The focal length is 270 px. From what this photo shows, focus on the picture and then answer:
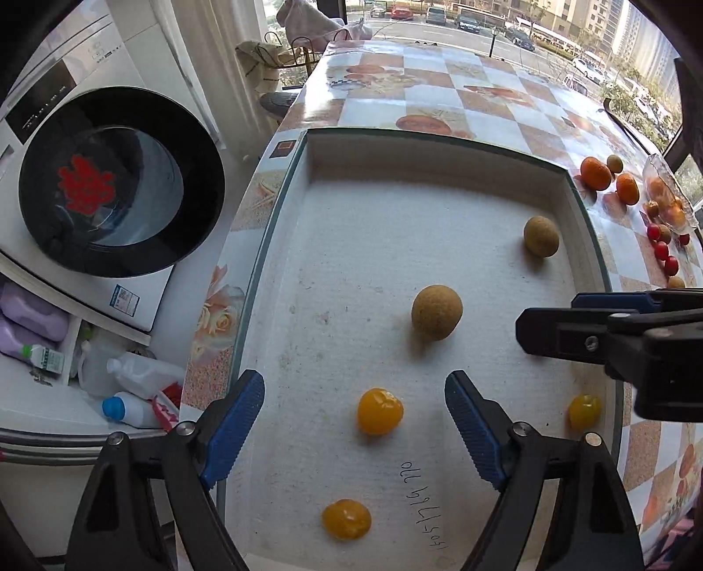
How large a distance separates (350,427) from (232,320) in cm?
9.5

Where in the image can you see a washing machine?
(119, 180)

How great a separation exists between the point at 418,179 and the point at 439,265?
0.074m

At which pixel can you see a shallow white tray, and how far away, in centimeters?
[440,145], 16.6 centimeters

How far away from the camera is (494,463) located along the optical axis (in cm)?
6.1

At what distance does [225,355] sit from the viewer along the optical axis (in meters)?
0.149

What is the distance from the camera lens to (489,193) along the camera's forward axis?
178 mm

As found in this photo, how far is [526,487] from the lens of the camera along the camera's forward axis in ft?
0.149

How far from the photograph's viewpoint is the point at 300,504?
0.112 m

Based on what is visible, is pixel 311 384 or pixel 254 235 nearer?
pixel 311 384

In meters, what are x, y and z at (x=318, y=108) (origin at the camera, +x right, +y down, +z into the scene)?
(-0.038, -0.206, 0.237)

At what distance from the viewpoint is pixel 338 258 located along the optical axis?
0.534 feet

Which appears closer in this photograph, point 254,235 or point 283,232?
point 283,232

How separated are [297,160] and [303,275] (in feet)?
0.256

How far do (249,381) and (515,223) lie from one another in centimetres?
19.5

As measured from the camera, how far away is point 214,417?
0.250 feet

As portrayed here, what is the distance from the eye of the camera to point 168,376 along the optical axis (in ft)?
1.899

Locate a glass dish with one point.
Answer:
(668, 198)

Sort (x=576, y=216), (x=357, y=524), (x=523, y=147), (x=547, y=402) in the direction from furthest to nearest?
(x=523, y=147)
(x=576, y=216)
(x=547, y=402)
(x=357, y=524)

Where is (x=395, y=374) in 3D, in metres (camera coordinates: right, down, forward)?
(0.021, 0.039, 0.136)
